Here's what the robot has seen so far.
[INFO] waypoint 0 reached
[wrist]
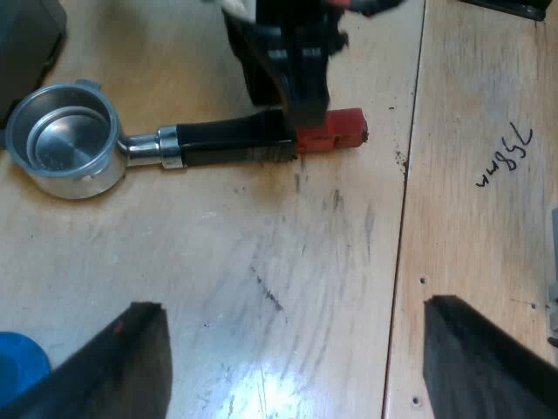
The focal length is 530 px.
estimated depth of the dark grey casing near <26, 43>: 0.319m
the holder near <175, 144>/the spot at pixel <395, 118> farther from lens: the spot at pixel <395, 118>
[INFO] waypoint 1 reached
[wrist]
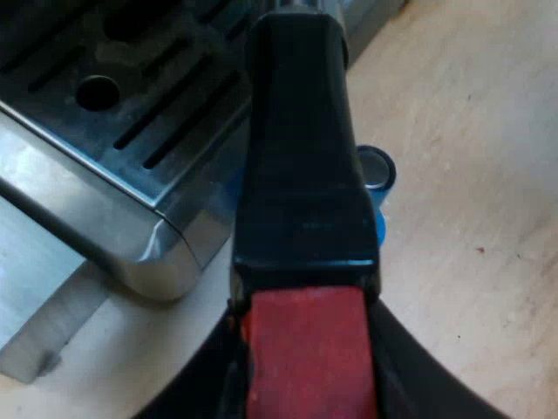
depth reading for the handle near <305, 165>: 0.103m
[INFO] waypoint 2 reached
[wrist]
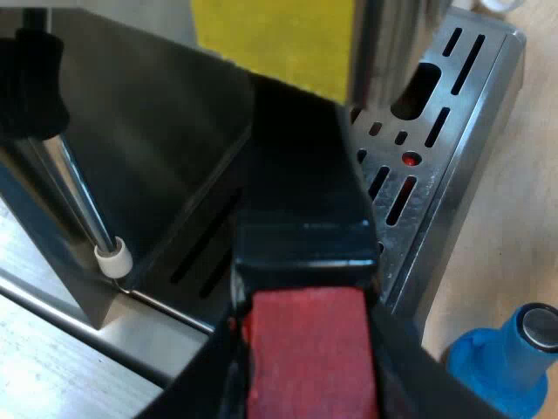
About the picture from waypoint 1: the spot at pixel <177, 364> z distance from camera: 0.248m
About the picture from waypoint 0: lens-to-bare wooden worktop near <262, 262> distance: 0.313m
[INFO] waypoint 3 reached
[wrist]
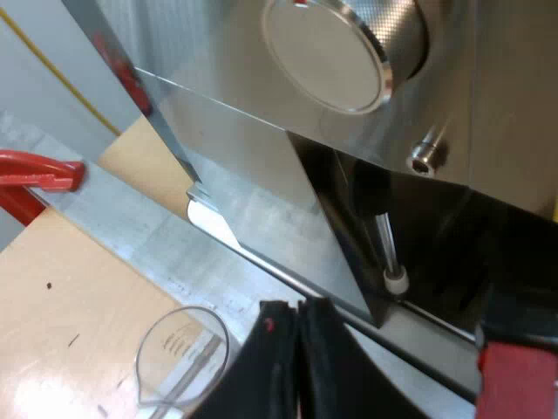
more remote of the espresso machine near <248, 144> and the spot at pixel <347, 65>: the espresso machine near <248, 144>
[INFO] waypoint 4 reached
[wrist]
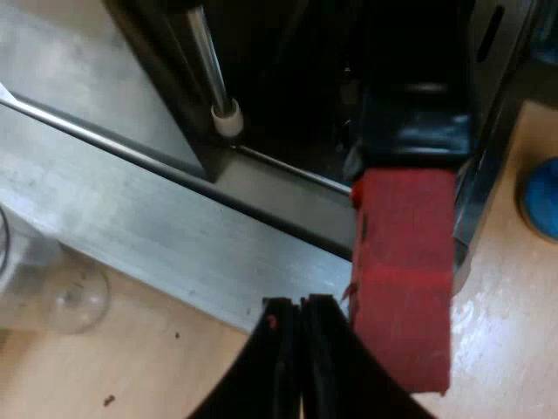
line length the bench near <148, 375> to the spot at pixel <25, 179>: 0.122m
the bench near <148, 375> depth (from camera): 0.291m
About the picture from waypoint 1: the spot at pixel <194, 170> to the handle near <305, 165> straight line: 0.133m
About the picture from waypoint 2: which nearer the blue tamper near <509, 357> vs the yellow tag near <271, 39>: the yellow tag
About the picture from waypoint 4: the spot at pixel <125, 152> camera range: 0.271m
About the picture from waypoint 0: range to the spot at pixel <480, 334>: 0.097m
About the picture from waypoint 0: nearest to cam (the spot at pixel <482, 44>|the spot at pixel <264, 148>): the spot at pixel <264, 148>
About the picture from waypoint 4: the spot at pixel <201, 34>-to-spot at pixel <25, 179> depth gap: 0.096m
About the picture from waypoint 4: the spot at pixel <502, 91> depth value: 0.267m
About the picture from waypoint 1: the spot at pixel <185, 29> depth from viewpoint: 0.261m
